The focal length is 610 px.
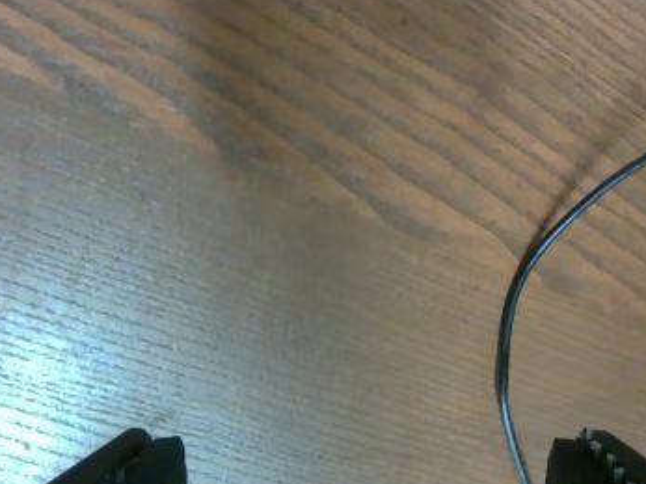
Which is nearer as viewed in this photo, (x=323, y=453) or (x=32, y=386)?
(x=32, y=386)

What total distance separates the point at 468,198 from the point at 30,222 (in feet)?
0.581

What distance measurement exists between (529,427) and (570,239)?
9.6 centimetres

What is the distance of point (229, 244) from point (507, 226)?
4.95 inches

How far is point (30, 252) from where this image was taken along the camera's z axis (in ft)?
0.760

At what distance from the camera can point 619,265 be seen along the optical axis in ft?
0.958

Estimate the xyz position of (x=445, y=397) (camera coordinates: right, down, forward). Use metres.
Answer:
(0.058, 0.073, 0.280)

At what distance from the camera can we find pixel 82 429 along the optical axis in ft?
0.803

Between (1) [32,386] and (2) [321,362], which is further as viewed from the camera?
(2) [321,362]

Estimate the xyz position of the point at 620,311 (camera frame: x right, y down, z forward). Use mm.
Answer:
(152, 36, 296)

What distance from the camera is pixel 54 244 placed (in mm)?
233

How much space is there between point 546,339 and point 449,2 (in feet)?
0.535

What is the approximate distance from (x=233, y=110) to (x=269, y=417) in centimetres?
12.9

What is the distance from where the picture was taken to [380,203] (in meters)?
0.260

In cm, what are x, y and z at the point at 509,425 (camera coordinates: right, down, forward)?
(9.2, 9.0, 28.9)

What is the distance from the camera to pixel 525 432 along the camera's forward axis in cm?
29.3

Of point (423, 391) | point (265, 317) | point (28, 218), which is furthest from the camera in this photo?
point (423, 391)

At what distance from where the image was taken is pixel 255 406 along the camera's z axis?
0.259 metres

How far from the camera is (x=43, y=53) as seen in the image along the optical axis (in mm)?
224

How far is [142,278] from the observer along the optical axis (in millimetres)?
242

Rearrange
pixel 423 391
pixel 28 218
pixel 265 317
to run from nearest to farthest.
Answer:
1. pixel 28 218
2. pixel 265 317
3. pixel 423 391

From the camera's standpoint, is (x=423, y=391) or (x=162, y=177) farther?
(x=423, y=391)

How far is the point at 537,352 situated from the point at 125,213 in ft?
0.649
